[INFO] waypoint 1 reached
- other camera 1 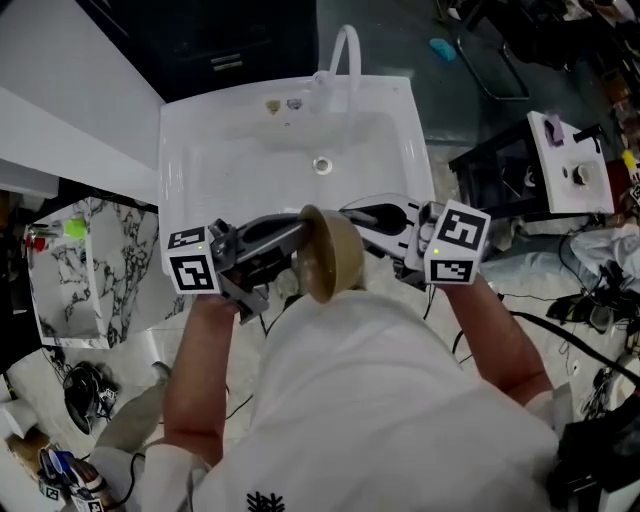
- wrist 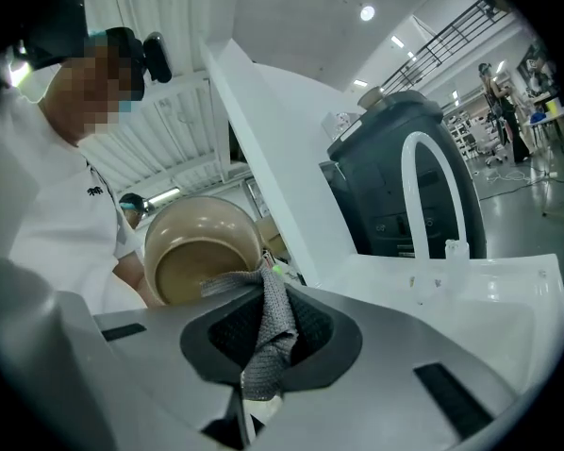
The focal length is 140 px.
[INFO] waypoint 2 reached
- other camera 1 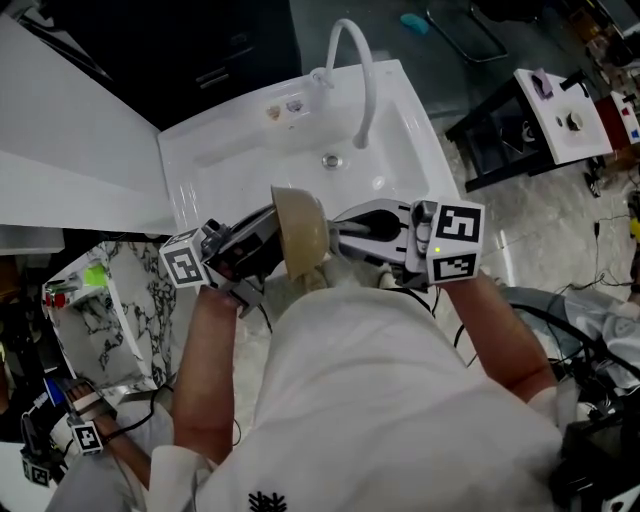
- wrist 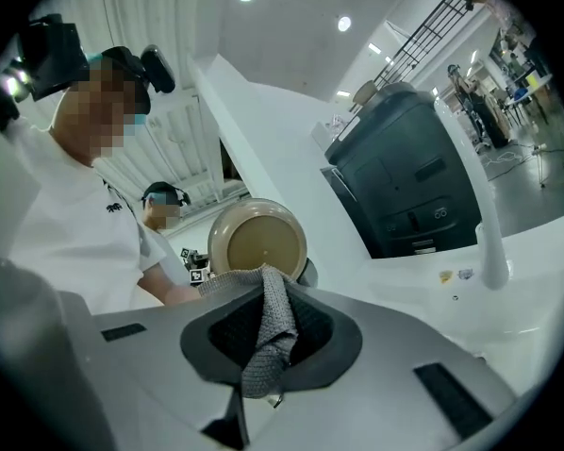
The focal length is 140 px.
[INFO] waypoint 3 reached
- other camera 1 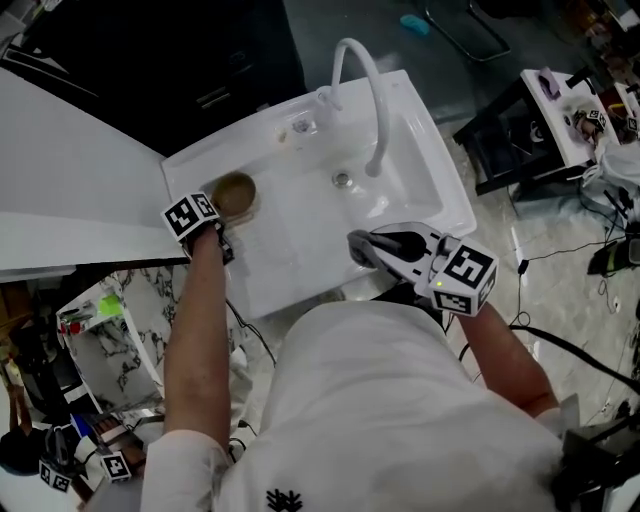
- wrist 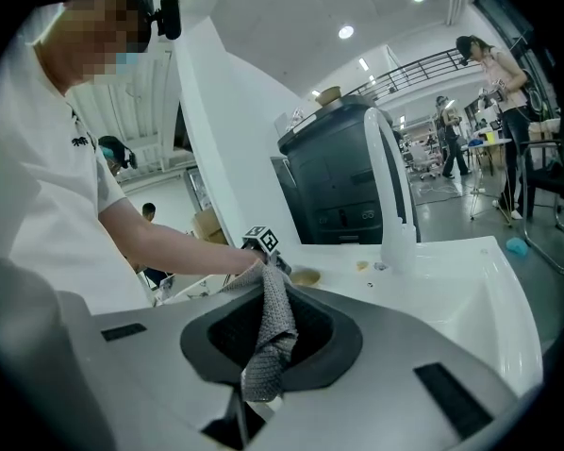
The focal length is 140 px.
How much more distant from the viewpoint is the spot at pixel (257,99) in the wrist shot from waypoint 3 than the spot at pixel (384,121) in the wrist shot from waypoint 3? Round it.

155 cm

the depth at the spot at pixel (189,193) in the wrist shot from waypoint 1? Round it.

313 cm

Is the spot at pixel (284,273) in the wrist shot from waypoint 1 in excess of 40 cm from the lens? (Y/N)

Y

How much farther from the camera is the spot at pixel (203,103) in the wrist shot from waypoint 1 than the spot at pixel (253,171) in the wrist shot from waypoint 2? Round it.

62 cm

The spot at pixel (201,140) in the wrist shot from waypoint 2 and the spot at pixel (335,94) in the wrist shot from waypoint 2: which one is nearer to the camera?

The spot at pixel (201,140) in the wrist shot from waypoint 2

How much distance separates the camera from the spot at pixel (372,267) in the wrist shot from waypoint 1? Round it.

48 cm

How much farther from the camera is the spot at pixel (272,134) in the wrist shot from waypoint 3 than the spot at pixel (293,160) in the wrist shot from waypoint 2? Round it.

131 cm

